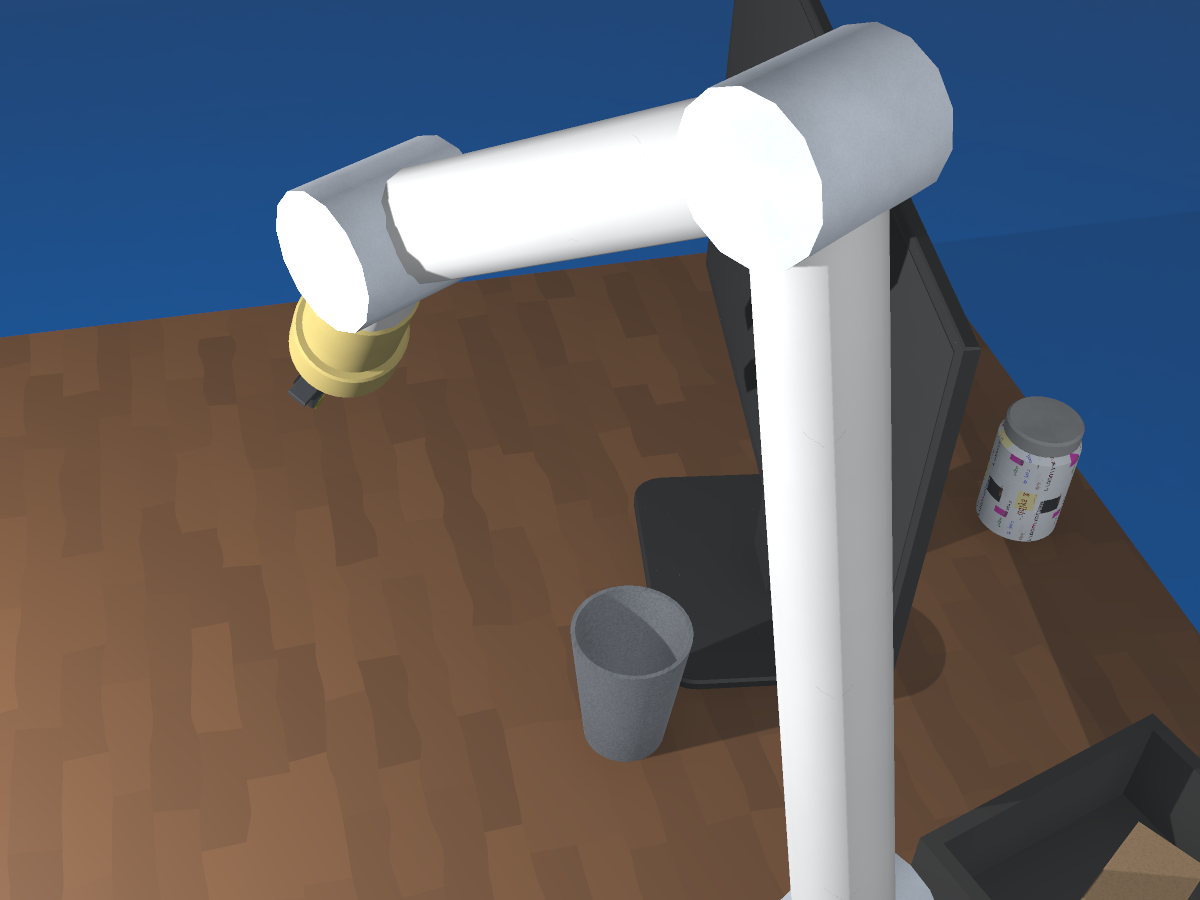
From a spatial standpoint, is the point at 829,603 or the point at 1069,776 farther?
the point at 1069,776

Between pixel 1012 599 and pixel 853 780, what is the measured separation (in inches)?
20.83

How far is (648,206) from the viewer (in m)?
0.551

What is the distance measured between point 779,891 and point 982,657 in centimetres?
26.6

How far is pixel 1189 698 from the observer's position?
1.086 m

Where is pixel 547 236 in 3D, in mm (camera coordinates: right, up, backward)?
(-21, 86, -589)

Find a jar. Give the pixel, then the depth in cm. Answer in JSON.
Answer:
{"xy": [1030, 468], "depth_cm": 114.2}

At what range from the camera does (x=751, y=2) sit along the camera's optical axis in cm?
106.7

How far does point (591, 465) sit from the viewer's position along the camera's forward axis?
4.097ft

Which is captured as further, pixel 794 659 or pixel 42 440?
pixel 42 440

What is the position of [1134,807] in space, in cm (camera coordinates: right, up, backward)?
(36.8, -24.6, -100.9)

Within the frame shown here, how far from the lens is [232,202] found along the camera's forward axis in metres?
3.117

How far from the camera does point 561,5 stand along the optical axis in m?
3.877

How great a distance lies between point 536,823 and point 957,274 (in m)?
2.271

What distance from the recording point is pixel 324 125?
11.054ft

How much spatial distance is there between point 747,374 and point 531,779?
0.348 meters

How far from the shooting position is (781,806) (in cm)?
100.1

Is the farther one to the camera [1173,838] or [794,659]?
[1173,838]
